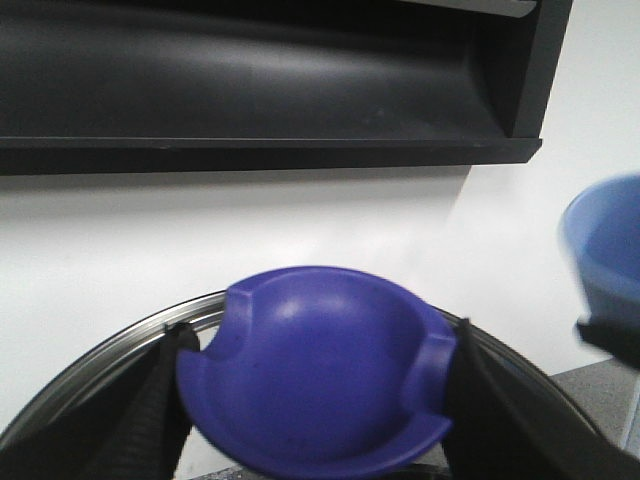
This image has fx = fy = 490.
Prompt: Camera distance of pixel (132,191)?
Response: ~36.8 centimeters

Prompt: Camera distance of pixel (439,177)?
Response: ~49.7 centimeters

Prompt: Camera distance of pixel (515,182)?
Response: ~54.0 centimeters

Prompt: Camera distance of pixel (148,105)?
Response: ~31.5 centimeters

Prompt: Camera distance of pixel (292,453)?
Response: ~8.7 centimeters

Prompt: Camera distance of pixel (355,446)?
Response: ~9.0 centimeters

